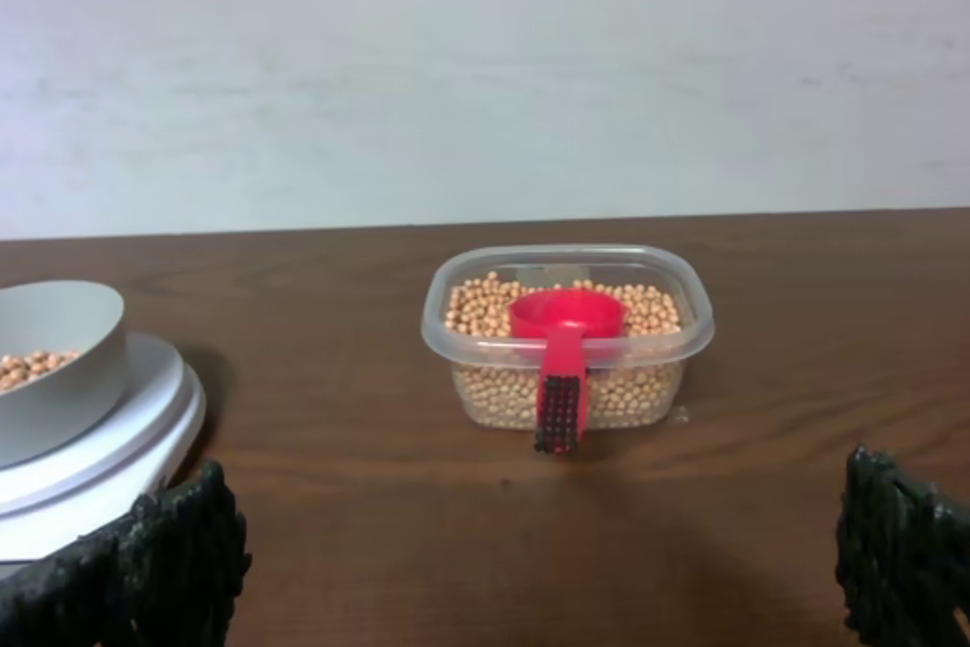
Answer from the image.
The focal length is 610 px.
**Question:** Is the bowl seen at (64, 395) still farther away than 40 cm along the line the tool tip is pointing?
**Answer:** no

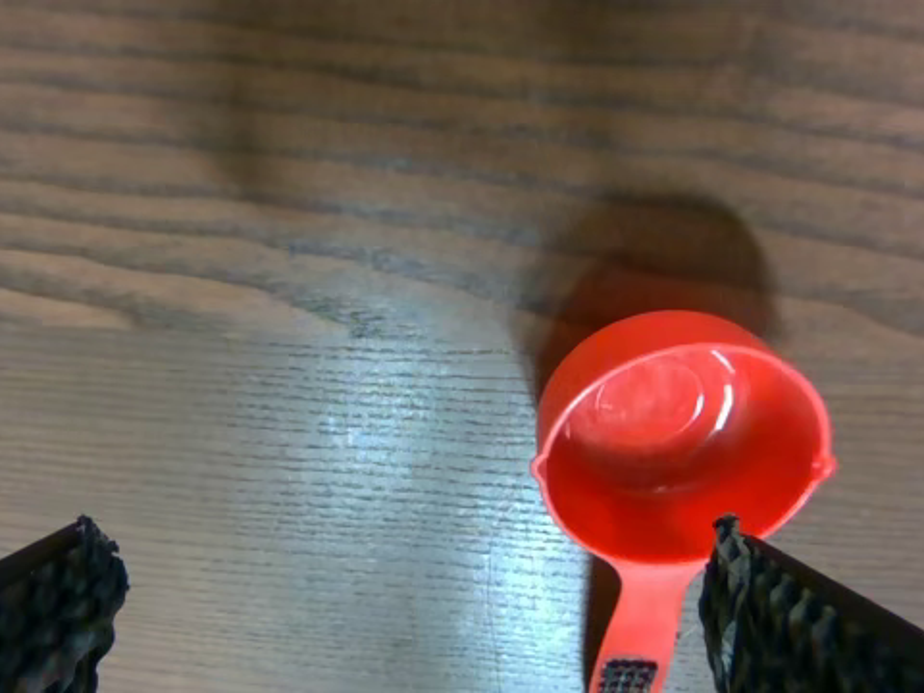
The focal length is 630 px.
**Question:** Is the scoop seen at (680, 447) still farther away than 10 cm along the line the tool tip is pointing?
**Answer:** no

